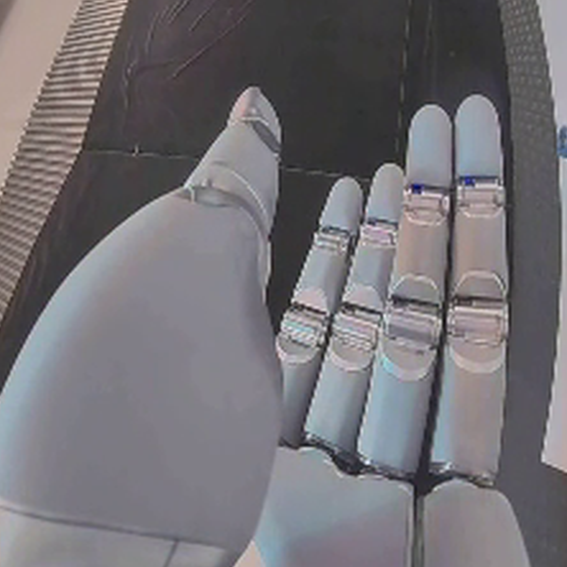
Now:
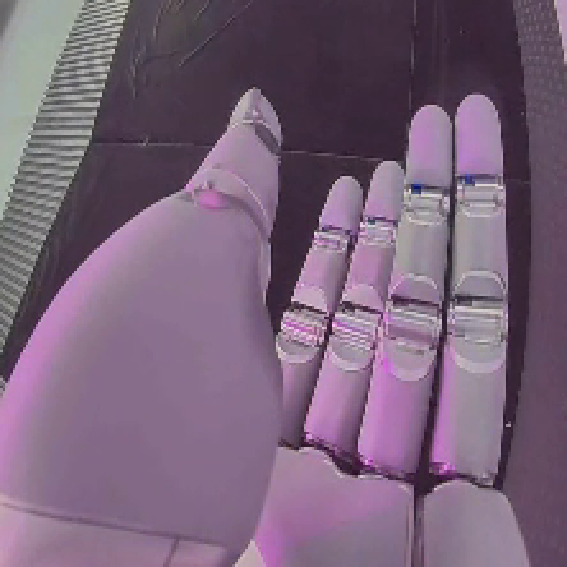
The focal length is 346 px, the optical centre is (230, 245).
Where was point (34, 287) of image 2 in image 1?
[21, 292]
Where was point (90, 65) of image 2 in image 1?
[83, 71]
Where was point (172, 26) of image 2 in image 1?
[166, 37]
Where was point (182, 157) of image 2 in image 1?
[173, 168]
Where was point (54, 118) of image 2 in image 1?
[46, 123]
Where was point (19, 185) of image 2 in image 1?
[9, 188]
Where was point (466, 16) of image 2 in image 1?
[458, 38]
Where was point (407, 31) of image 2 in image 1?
[399, 52]
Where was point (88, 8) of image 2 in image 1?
[83, 14]
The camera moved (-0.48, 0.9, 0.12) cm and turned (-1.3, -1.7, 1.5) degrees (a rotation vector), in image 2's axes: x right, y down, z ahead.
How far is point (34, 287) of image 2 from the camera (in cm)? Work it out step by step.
In image 1: (21, 292)
Lens distortion: too large to triangulate
Depth ~ 112.2 cm
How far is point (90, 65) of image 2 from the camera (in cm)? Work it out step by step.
In image 1: (83, 71)
Lens distortion: too large to triangulate
Depth ~ 130.2 cm
